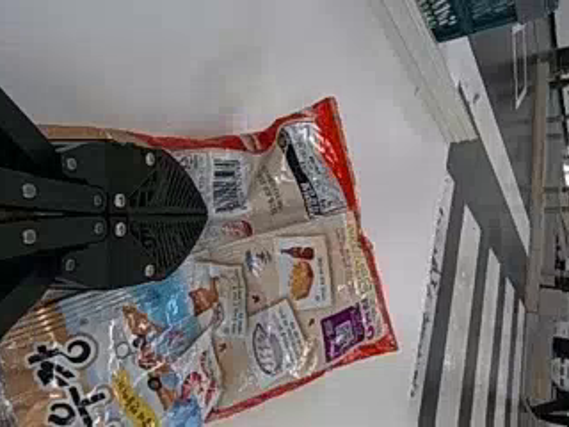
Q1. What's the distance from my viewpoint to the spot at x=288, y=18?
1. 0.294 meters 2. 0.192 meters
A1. 1. 0.294 meters

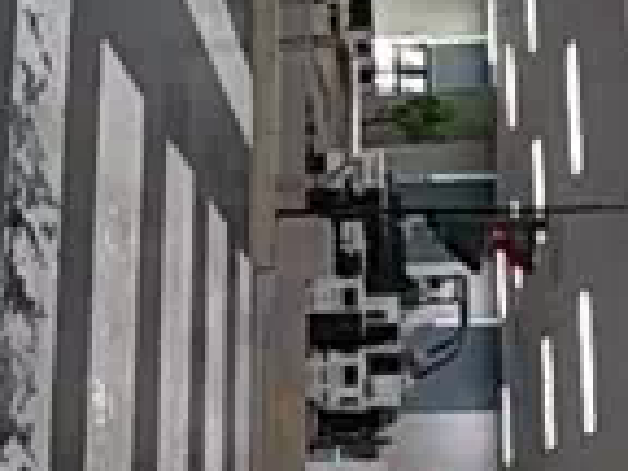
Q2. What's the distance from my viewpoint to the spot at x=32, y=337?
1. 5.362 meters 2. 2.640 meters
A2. 2. 2.640 meters

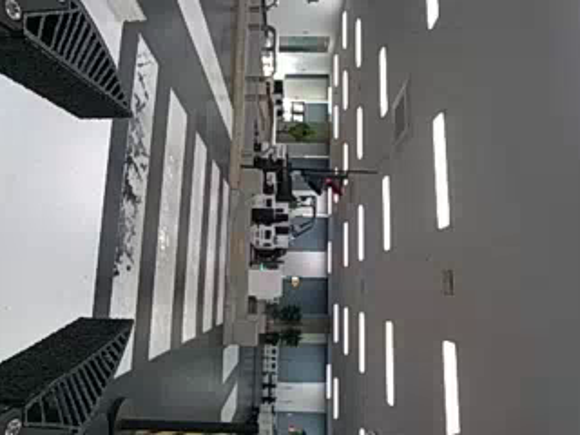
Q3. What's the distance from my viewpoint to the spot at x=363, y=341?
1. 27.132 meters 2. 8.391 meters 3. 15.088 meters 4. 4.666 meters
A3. 2. 8.391 meters

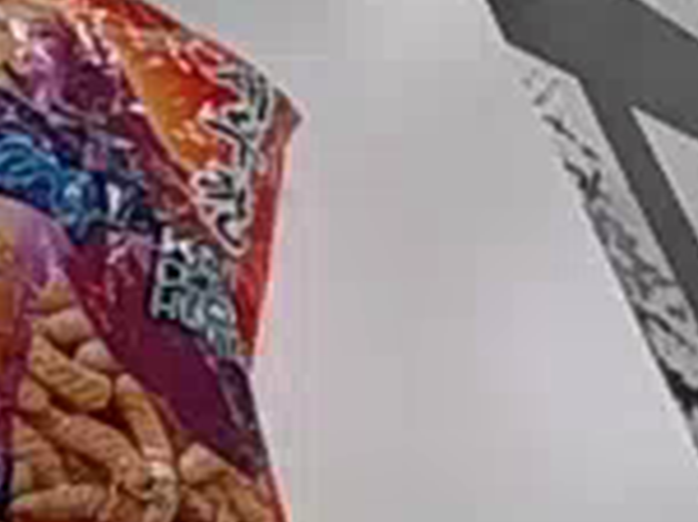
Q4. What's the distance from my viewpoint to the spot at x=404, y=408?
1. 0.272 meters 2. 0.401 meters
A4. 2. 0.401 meters

